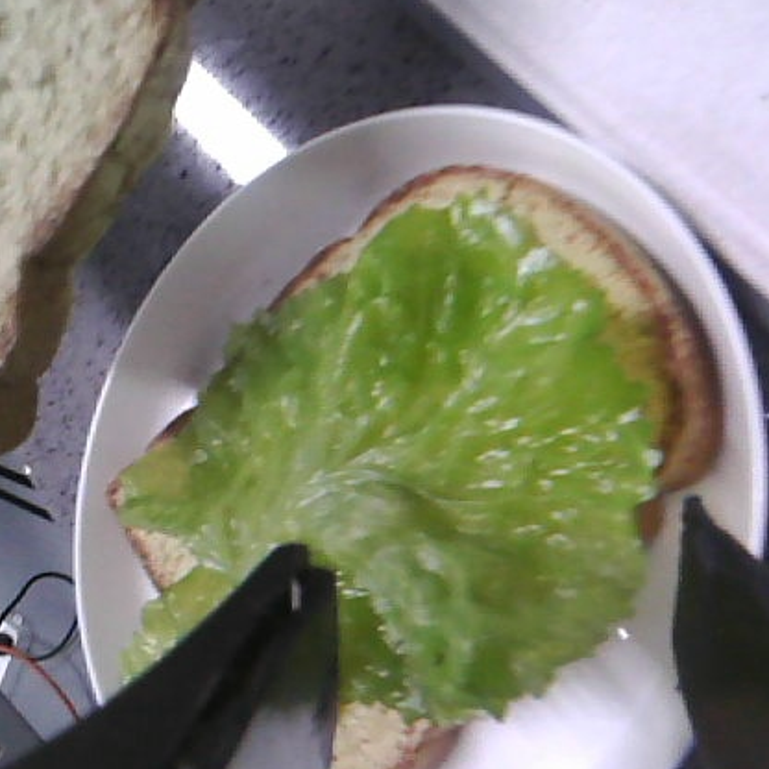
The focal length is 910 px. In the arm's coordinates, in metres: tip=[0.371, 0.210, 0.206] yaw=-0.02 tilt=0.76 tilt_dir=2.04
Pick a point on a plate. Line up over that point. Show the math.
Plate: pixel (585, 751)
Spot straight below the gripper: (619, 611)
Offset right in the image ≈ -0.021 m
Offset up in the image ≈ -0.026 m
Image right, in the arm's axes = (cos(yaw), sin(yaw)) = (cos(-0.02), sin(-0.02)) = (1.000, -0.020)
Image up, in the arm's axes = (-sin(yaw), cos(yaw)) = (0.020, 1.000)
Move = offset right · image right + offset up · image up = -0.021 · (1.000, -0.020) + (-0.026) · (0.020, 1.000) = (-0.022, -0.026) m
Target = tip + move = (0.371, 0.210) + (-0.022, -0.026) = (0.349, 0.184) m
Length of the move = √((-0.022)² + (-0.026)²) = 0.034 m
Already lined up (within 0.02 m)? 0.034 ≥ 0.02, so no
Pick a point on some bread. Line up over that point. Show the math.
Bread: pixel (41, 45)
Spot straight below the gripper: (619, 611)
Offset right in the image ≈ -0.089 m
Offset up in the image ≈ 0.107 m
Image right, in the arm's axes = (cos(yaw), sin(yaw)) = (cos(-0.02), sin(-0.02)) = (1.000, -0.020)
Image up, in the arm's axes = (-sin(yaw), cos(yaw)) = (0.020, 1.000)
Move = offset right · image right + offset up · image up = -0.089 · (1.000, -0.020) + 0.107 · (0.020, 1.000) = (-0.087, 0.109) m
Target = tip + move = (0.371, 0.210) + (-0.087, 0.109) = (0.284, 0.319) m
Length of the move = √((-0.087)² + 0.109²) = 0.139 m
Already lined up (within 0.02 m)? 0.139 ≥ 0.02, so no
